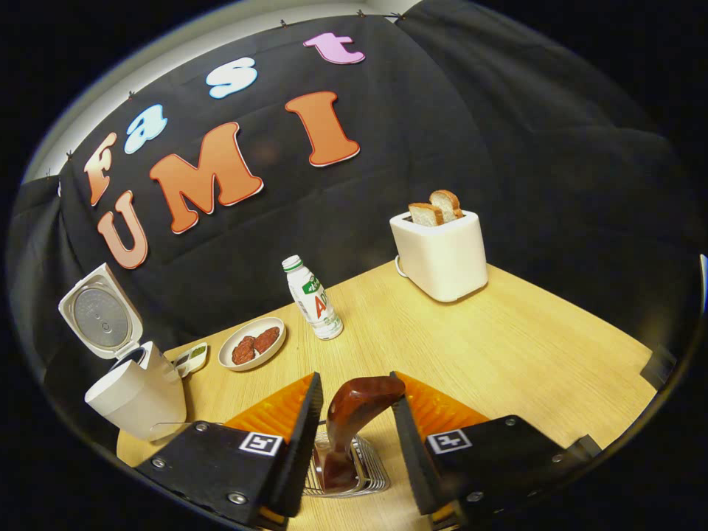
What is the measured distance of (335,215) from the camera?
67.1 cm

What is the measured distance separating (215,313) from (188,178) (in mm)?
541

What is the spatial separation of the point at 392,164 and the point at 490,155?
14.42 inches

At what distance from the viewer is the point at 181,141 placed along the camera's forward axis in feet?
1.674

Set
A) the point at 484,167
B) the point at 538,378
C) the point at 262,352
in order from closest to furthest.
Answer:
the point at 538,378 < the point at 262,352 < the point at 484,167

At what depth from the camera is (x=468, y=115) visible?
1.910 ft

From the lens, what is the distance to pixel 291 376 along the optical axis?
35.2 cm

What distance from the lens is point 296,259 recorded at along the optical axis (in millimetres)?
387

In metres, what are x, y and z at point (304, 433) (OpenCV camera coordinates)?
(-0.022, 0.086, 0.079)

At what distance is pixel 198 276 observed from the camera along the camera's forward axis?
2.222 feet

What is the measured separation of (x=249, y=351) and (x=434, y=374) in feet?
1.300

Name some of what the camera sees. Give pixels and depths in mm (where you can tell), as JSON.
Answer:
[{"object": "small bottle", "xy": [313, 297], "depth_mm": 391}, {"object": "wire chopstick holder", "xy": [374, 478]}, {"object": "wooden table", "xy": [505, 346], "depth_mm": 241}, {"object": "white toaster", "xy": [442, 251], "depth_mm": 335}, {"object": "open rice cooker", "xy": [136, 391]}, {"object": "small dish", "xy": [192, 358], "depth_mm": 516}]

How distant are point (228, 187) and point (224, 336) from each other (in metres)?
0.508

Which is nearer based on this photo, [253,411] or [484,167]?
[253,411]

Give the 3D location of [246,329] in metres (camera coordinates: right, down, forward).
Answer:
(-0.284, 0.191, 0.558)

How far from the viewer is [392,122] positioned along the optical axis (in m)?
0.595

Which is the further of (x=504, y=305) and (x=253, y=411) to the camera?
(x=504, y=305)

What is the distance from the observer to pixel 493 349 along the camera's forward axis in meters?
0.246
